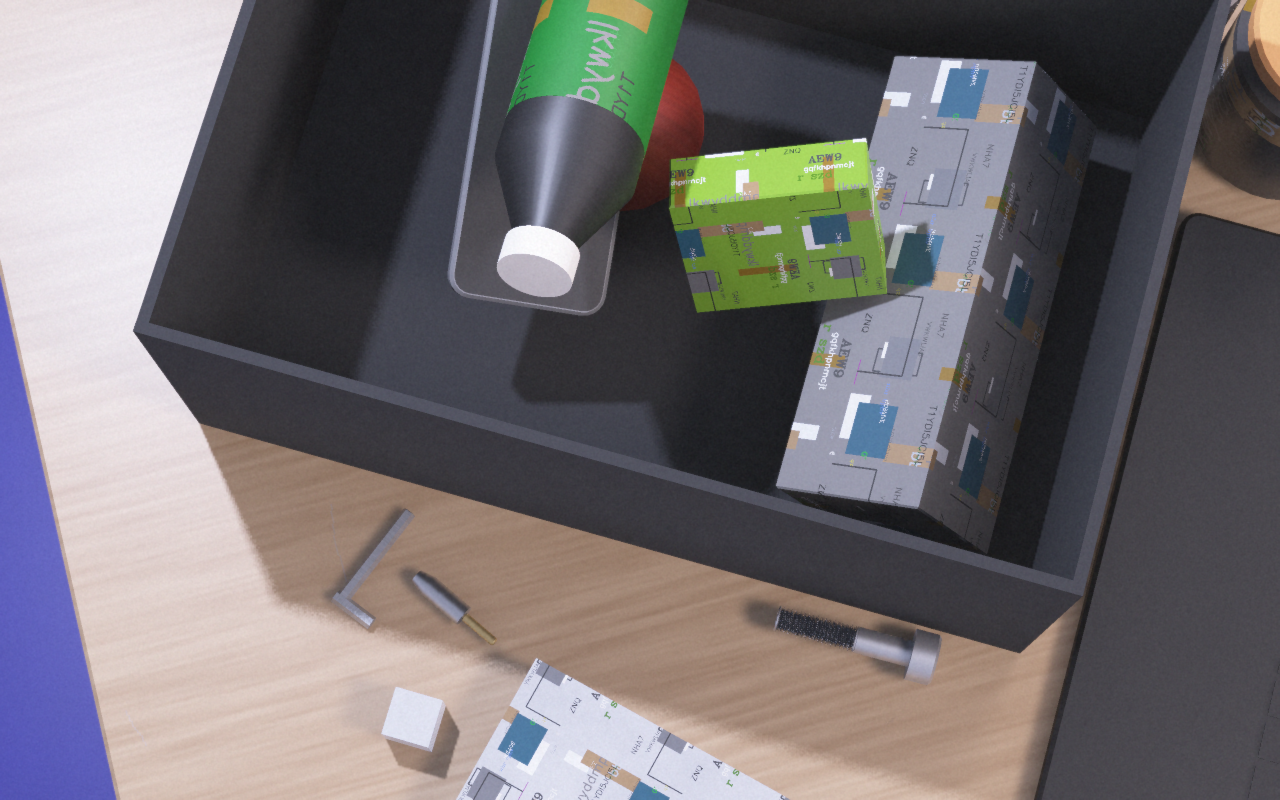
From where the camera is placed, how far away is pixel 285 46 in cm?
117.1

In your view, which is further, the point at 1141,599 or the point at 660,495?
the point at 1141,599

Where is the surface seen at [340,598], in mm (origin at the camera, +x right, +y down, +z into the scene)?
(-132, 87, 1208)

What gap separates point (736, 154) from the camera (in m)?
1.13

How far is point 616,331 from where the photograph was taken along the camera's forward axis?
4.062 ft

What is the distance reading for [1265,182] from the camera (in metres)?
1.23

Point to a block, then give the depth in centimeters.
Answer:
(413, 719), 118.1 centimeters

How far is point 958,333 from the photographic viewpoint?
1143 millimetres

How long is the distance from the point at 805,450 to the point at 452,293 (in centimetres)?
18.7

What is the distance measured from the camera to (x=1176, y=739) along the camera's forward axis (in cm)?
119.0

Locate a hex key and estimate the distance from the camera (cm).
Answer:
[367,568], 121.1 cm

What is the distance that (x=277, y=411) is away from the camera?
45.12 inches

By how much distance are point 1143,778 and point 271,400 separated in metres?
0.41

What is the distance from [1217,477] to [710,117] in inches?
11.06

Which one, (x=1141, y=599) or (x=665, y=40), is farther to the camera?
(x=1141, y=599)

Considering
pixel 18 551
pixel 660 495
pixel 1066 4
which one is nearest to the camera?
pixel 660 495

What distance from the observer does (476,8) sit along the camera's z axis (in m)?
1.27

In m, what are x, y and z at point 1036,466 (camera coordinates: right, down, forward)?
(0.177, 0.030, 1.226)

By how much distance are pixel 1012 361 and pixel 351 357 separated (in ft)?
0.97
